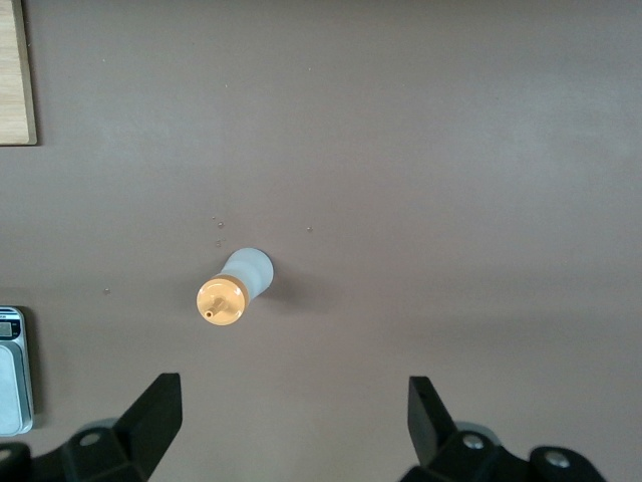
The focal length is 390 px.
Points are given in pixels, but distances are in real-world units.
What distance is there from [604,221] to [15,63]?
0.862m

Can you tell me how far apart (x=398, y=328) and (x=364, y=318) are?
0.177 feet

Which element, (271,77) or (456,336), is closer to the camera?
(271,77)

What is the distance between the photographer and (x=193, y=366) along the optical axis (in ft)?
1.985

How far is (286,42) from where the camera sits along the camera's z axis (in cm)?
53.3

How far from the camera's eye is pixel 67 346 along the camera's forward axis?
23.85 inches

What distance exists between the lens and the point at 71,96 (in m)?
0.551

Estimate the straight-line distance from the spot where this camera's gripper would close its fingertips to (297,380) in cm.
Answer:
46.7

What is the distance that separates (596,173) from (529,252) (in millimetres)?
144

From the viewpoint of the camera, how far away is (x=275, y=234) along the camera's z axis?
572 millimetres

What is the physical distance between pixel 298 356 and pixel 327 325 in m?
0.068

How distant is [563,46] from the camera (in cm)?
52.5

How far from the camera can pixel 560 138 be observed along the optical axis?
54.2 cm

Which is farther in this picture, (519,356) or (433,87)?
(519,356)

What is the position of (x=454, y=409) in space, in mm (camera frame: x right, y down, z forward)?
(205, 261, 603)

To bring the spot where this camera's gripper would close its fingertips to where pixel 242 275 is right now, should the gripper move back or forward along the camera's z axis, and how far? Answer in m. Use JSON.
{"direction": "forward", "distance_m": 0.300}

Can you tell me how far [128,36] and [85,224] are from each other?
0.908 ft

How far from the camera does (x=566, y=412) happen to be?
0.600 meters

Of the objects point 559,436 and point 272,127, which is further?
point 559,436

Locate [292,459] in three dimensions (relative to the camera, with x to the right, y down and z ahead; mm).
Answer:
(-50, 350, 623)

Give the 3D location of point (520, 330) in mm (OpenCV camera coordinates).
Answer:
(297, 133, 583)

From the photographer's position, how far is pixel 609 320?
577mm

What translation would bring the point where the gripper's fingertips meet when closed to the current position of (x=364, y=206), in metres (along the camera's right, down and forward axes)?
(0.070, -0.112, 0.399)

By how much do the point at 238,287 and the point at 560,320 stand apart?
0.480 metres

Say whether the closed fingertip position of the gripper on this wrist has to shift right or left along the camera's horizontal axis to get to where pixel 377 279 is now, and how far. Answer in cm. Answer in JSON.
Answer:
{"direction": "right", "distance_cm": 9.1}
